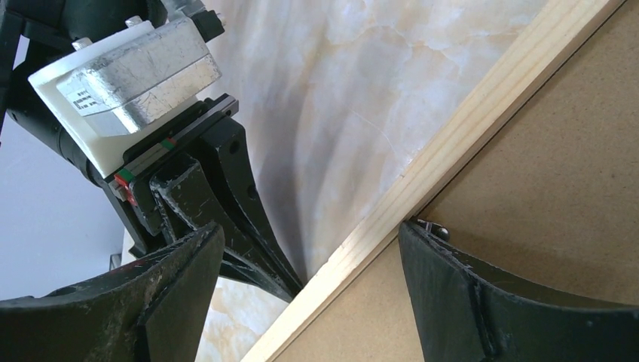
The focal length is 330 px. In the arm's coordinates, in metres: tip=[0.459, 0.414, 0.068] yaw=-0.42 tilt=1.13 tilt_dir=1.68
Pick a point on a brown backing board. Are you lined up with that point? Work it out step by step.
Brown backing board: at (538, 207)
Going straight down, the gripper lands at: (365, 222)
Error right in the picture ~ 0.081 m
Error up in the picture ~ 0.012 m
Picture right, in the arm's axes = (cos(yaw), sin(yaw)) = (cos(-0.42), sin(-0.42)) = (0.913, -0.408)
Picture up, in the arm's axes = (-sin(yaw), cos(yaw)) = (0.408, 0.913)
Move = error right * picture right + error up * picture up = 0.081 * (0.913, -0.408) + 0.012 * (0.408, 0.913) = (0.079, -0.022) m
Target = tip + move = (0.459, 0.414) + (0.079, -0.022) = (0.538, 0.392) m
Distance to move = sqrt(0.079**2 + (-0.022)**2) = 0.082 m
Lined up (within 0.02 m)? 0.082 >= 0.02, so no
